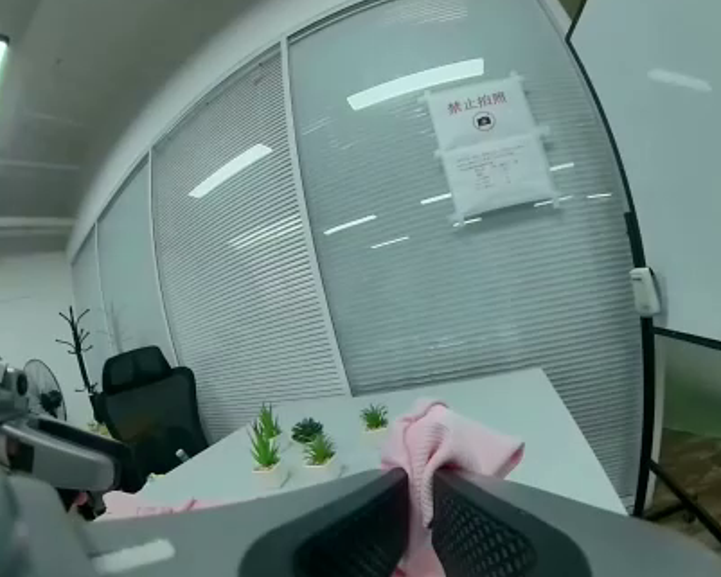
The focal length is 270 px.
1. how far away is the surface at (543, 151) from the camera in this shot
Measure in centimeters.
69.5
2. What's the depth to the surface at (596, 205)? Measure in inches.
25.2
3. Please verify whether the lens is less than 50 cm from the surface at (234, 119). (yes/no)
No.
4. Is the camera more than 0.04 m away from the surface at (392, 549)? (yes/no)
Yes.
